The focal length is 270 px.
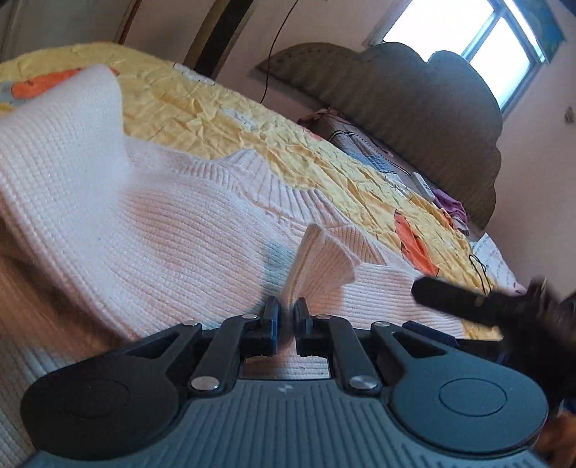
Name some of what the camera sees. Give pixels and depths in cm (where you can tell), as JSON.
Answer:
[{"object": "pale pink ribbed-knit sweater", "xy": [144, 223], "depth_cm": 12.4}, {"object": "window", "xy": [479, 36]}, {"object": "crumpled yellow quilt", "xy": [223, 108], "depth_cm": 38.0}, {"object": "ribbed sleeve cuff", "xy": [324, 259]}, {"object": "padded grey headboard", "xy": [414, 108], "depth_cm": 117.5}]

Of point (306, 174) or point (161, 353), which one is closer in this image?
point (161, 353)

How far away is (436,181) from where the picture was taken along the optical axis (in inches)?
58.65

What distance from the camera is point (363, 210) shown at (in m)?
0.38

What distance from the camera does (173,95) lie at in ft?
1.04

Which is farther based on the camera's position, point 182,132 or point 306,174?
point 306,174

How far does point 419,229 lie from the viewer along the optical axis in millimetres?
504

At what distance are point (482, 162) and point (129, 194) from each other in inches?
76.86

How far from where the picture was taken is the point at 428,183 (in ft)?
4.78

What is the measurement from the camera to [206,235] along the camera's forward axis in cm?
13.4

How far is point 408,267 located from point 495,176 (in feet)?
6.18

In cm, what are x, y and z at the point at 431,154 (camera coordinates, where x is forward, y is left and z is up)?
(136.3, -86.0, 50.5)

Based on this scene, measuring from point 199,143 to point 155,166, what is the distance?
9.3 centimetres

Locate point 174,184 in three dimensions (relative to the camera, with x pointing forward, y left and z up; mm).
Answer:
(152, 67, 34)

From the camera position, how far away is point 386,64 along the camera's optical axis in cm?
102.6

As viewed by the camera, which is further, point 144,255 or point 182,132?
point 182,132

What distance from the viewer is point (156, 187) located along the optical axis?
0.15 metres

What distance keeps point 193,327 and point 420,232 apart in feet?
1.65
